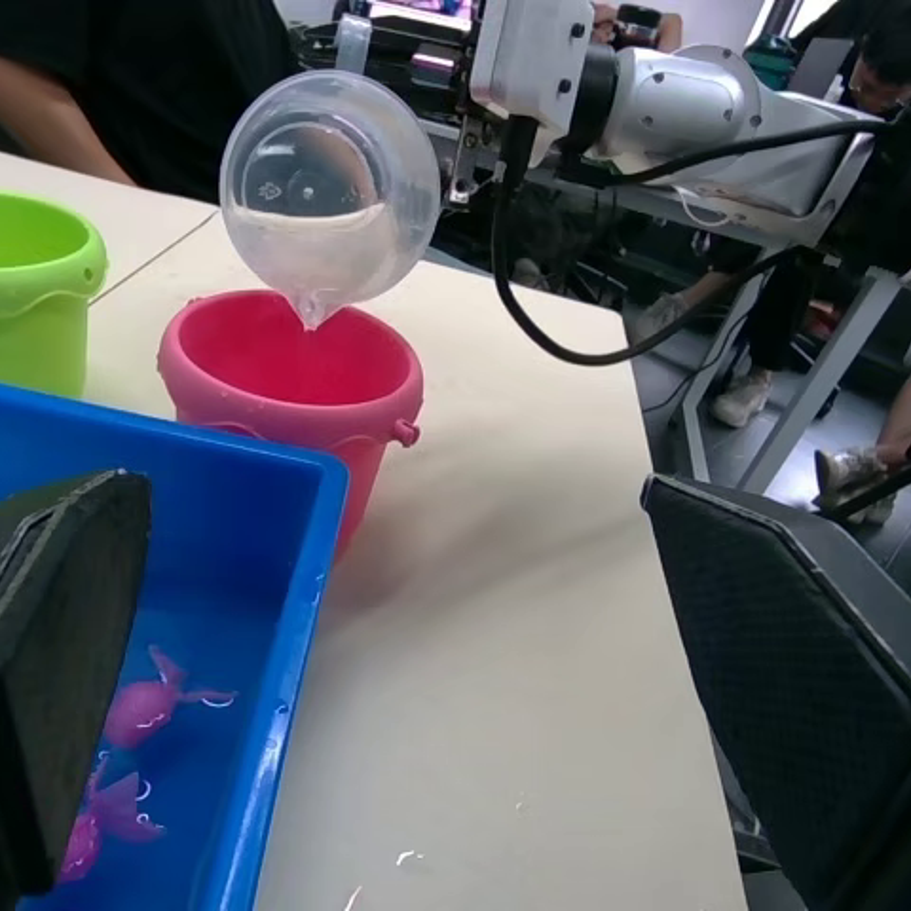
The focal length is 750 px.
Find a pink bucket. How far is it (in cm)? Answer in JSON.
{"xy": [334, 390], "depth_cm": 35.6}
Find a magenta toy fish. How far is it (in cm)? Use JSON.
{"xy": [141, 710], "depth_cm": 23.5}
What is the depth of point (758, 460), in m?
1.317
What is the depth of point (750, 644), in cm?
7.6
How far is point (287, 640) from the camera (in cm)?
20.4
